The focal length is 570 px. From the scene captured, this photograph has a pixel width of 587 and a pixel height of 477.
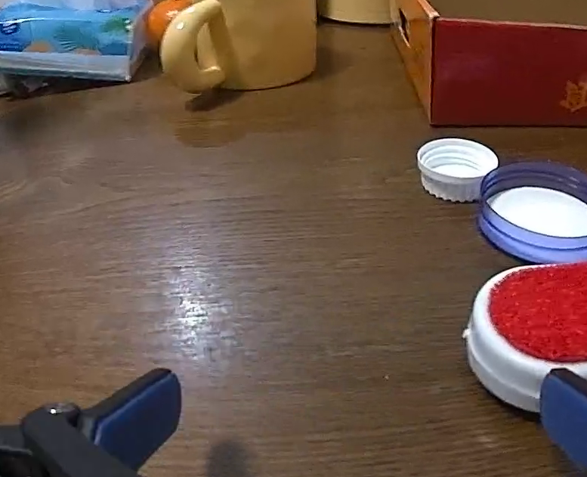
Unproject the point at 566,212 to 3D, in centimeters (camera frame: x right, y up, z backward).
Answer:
(13.3, 1.3, -25.4)

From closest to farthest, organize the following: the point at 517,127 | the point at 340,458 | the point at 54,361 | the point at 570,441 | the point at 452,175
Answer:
the point at 570,441 < the point at 340,458 < the point at 54,361 < the point at 452,175 < the point at 517,127

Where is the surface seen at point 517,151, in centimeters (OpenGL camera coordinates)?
(13.3, 5.2, -31.6)

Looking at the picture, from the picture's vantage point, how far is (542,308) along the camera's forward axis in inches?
6.81

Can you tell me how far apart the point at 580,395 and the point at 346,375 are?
98 millimetres

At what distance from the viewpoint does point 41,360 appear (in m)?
0.210

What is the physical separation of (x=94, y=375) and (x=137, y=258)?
7.1cm

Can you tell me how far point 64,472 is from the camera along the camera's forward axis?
0.076 meters

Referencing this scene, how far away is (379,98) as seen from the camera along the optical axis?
1.285 feet

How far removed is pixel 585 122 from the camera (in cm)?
33.7

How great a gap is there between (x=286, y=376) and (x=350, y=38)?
408mm

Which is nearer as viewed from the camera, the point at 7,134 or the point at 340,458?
the point at 340,458

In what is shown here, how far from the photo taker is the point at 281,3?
15.15 inches

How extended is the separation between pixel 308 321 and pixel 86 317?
9.6 cm

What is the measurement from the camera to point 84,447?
0.083 meters

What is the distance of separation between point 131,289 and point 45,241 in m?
0.072

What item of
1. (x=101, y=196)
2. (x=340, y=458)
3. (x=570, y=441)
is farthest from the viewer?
(x=101, y=196)

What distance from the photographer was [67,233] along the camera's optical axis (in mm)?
282

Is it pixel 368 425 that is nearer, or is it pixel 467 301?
pixel 368 425

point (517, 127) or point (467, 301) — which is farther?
point (517, 127)

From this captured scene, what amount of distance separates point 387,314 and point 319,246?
54 mm

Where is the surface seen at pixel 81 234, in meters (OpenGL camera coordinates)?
(-0.111, 0.002, -0.281)

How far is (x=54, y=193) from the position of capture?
1.046 feet
